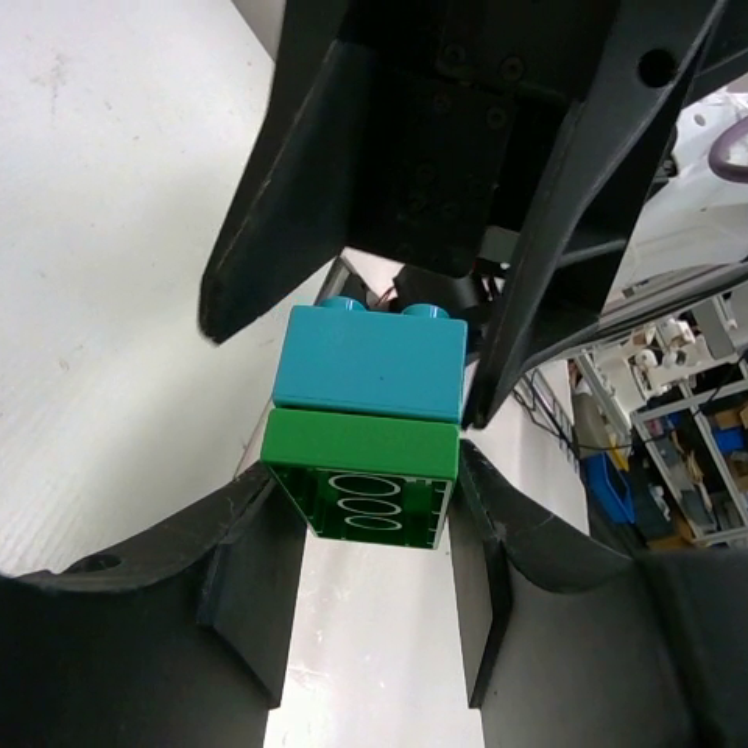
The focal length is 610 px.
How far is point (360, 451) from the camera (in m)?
0.101
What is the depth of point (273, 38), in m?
0.639
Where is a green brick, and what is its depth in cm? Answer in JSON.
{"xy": [395, 490], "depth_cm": 12.3}
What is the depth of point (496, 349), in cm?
11.0
